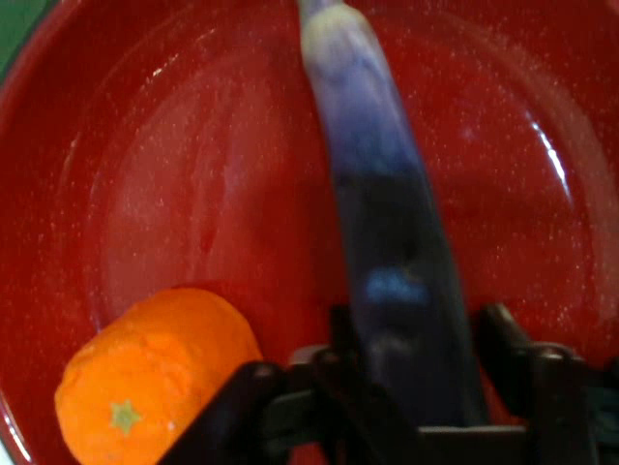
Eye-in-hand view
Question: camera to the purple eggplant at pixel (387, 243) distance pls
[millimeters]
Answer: About 178 mm from the camera.

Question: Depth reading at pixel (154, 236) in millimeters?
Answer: Approximately 222 mm.

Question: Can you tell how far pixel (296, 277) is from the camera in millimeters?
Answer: The camera is 216 mm from pixel (296, 277).

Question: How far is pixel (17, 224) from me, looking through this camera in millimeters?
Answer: It's roughly 210 mm from the lens.

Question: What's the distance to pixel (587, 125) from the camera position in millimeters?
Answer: Roughly 195 mm from the viewpoint.

